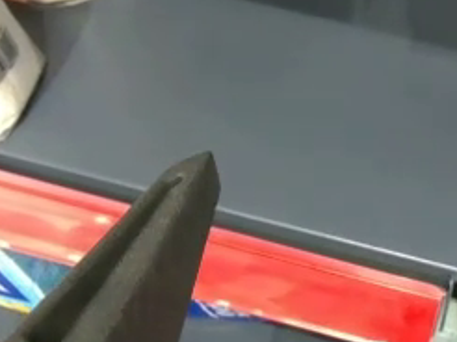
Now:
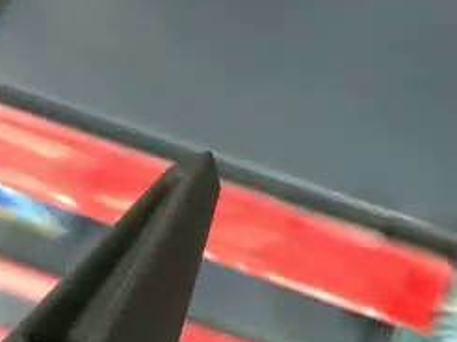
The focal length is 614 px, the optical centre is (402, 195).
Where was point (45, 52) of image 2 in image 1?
[74, 137]
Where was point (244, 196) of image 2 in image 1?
[249, 242]
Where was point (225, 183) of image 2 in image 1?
[229, 231]
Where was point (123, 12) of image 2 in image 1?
[141, 98]
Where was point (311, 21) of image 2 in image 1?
[303, 94]
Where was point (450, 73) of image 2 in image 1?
[428, 129]
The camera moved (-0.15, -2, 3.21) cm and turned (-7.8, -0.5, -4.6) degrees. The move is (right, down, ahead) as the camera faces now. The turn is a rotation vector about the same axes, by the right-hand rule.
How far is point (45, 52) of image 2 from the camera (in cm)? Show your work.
Match in image 1: (74, 137)
Lens distortion: small
Without the rotation = (74, 137) rotated by (7.8, 0.5, 4.6) degrees = (82, 25)
Parallax in x = 82 - 45 = 37 px
Pixels from centre = 82 - 402 = -320 px
Depth = (focal length * move right - pixels from centre * move ahead) / parallax = (614 * (-0.15) - (-320) * 3.21) / 37 = (-92.1 - (-1027.2)) / 37 = 935.1 / 37 = 25.3 cm
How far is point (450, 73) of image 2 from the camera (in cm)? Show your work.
Match in image 1: (428, 129)
Lens distortion: small
Without the rotation = (428, 129) rotated by (7.8, 0.5, 4.6) degrees = (443, 45)
Parallax in y = 45 - 73 = -28 px
Pixels from centre = 45 - 195 = -150 px
Depth = (focal length * move down - pixels from centre * move ahead) / parallax = (614 * (-2) - (-150) * 3.21) / (-28) = (-1228 - (-481.5)) / (-28) = -746.5 / (-28) = 26.7 cm
